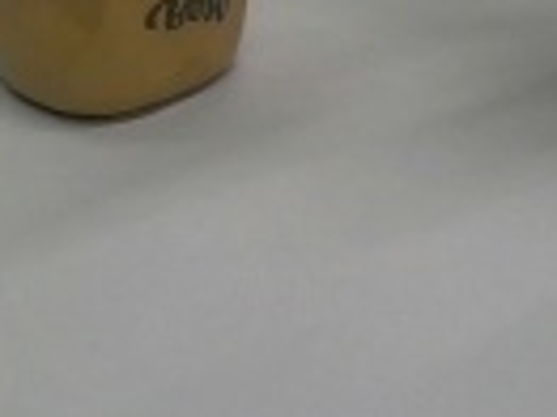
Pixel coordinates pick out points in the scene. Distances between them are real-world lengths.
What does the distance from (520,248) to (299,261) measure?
0.201 feet

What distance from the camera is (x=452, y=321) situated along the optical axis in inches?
8.66

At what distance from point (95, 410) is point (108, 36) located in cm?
11.3

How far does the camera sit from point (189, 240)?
233 millimetres

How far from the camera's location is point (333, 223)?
24.6 cm

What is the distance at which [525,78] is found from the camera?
1.076ft

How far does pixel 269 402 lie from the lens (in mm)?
193

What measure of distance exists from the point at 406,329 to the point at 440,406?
0.024m

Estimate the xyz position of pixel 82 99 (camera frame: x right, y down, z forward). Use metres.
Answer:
(-0.056, -0.031, 0.265)

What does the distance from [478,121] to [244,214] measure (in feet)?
0.316

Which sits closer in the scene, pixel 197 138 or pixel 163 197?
pixel 163 197

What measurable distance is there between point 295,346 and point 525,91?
156 mm

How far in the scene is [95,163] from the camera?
25.6cm

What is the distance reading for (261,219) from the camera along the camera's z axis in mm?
245

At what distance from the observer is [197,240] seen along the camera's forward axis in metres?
0.234

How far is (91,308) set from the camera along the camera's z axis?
209mm

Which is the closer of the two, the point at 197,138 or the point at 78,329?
the point at 78,329

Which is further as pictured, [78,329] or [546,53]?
[546,53]

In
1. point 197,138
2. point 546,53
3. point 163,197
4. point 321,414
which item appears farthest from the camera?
point 546,53

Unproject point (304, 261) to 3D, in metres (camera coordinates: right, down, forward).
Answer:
(0.006, 0.013, 0.232)

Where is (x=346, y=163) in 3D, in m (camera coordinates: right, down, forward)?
(0.020, -0.013, 0.271)

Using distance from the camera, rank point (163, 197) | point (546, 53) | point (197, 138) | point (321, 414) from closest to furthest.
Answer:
point (321, 414), point (163, 197), point (197, 138), point (546, 53)

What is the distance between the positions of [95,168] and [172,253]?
42 mm
